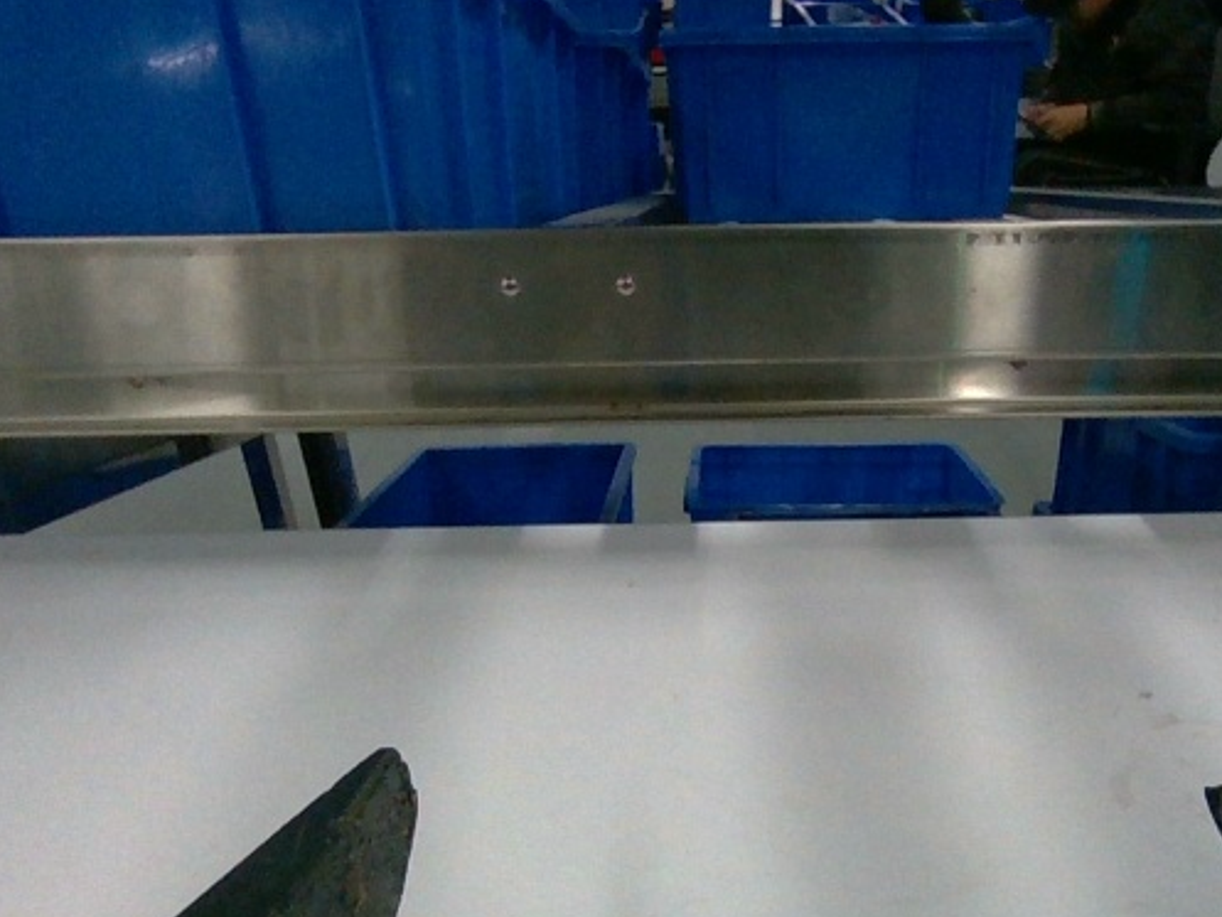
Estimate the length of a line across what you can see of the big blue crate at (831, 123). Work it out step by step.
True span ~ 32.1 cm
Opposite edges: (674, 127), (1013, 120)
Span in pixels = sqrt((1013 - 674)**2 + (127 - 120)**2) = 339 px
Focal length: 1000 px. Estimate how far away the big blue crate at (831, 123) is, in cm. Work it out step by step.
Depth = focal length * true span / span in pixels = 1000 * 32.1 / 339 = 94.7 cm
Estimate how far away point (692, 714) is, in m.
0.456
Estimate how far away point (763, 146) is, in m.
0.958
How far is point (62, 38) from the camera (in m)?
0.460
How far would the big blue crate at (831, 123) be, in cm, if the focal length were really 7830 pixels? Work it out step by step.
Depth = focal length * true span / span in pixels = 7830 * 32.1 / 339 = 741.4 cm
